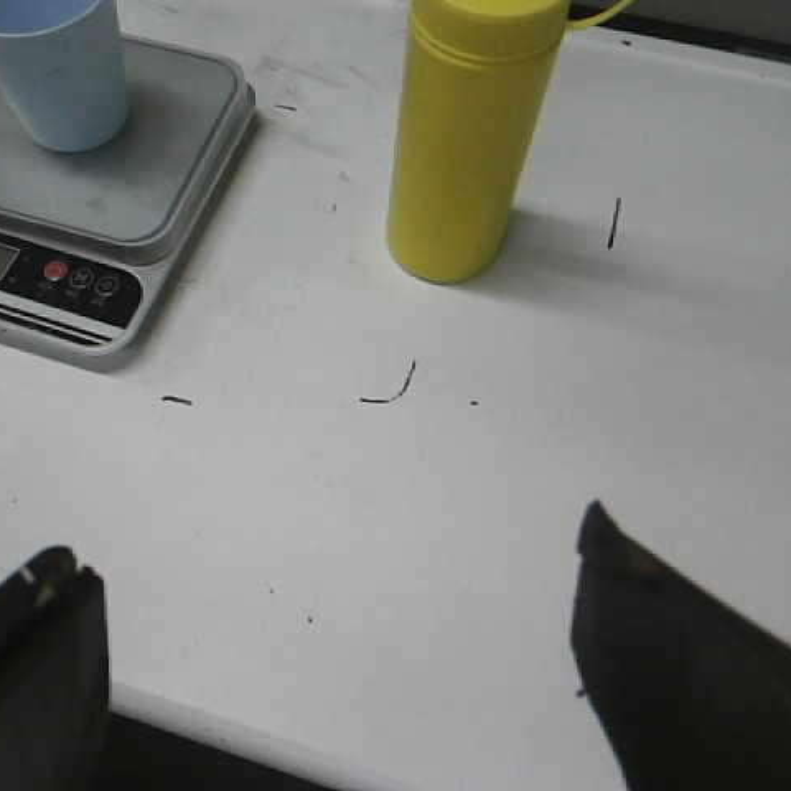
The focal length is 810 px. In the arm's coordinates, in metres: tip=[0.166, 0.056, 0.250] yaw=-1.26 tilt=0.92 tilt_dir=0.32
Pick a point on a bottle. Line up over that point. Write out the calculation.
Bottle: pixel (463, 139)
Spot straight below the gripper: (351, 784)
Gap right in the image ≈ 0.056 m
Gap up in the image ≈ 0.230 m
Image right, in the arm's axes = (cos(yaw), sin(yaw)) = (cos(-1.26), sin(-1.26)) = (0.306, -0.952)
Image up, in the arm's axes = (-sin(yaw), cos(yaw)) = (0.952, 0.306)
Move = gap right × image right + gap up × image up = 0.056 × (0.306, -0.952) + 0.230 × (0.952, 0.306) = (0.236, 0.017) m
New position = tip + move = (0.166, 0.056) + (0.236, 0.017) = (0.402, 0.073) m
Length of the move = √(0.236² + 0.017²) = 0.237 m
Lined up to begin with (within 0.02 m)? 0.237 ≥ 0.02, so no
